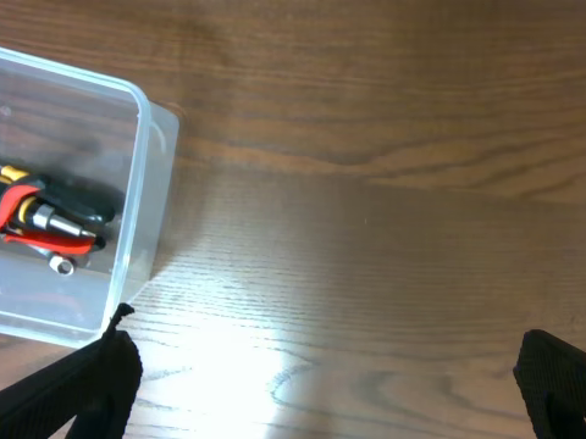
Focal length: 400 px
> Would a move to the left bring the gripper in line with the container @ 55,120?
Yes
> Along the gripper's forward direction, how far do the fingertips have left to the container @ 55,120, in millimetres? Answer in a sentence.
Ignoring sideways offset, the container @ 55,120 is ahead of the fingertips along the gripper's pointing direction by 275 mm.
